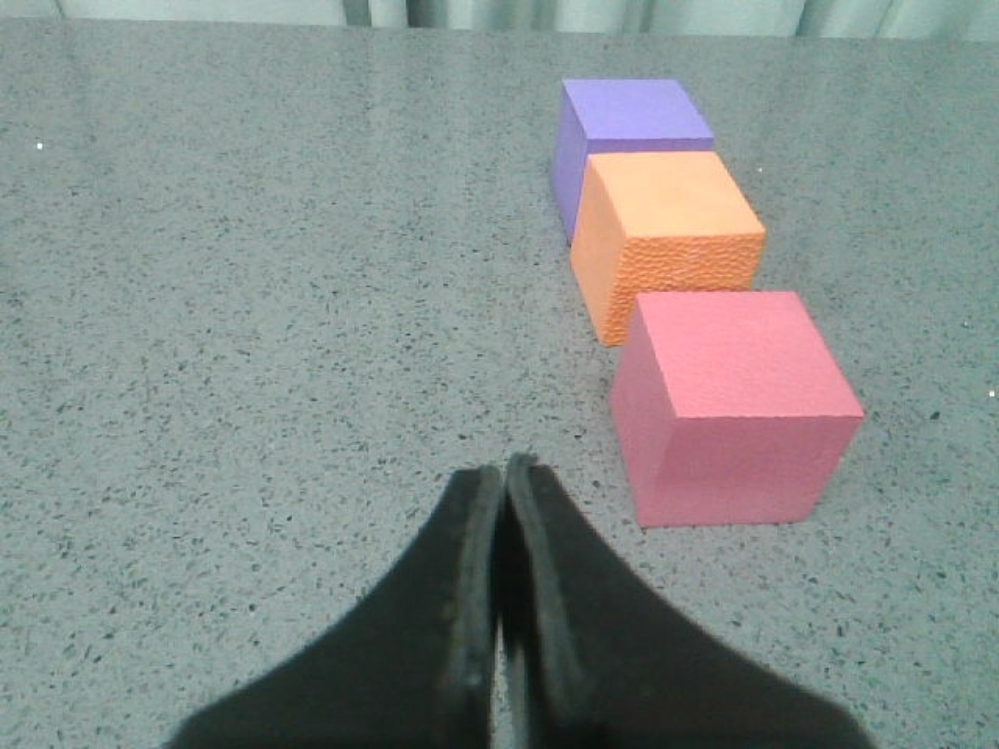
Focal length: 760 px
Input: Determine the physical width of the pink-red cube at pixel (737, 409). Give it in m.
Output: 0.090 metres
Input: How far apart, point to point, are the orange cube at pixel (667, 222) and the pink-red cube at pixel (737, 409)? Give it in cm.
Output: 9.8 centimetres
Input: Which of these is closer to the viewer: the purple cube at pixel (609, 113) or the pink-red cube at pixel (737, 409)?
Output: the pink-red cube
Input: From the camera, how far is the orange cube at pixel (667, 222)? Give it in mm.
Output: 304 millimetres
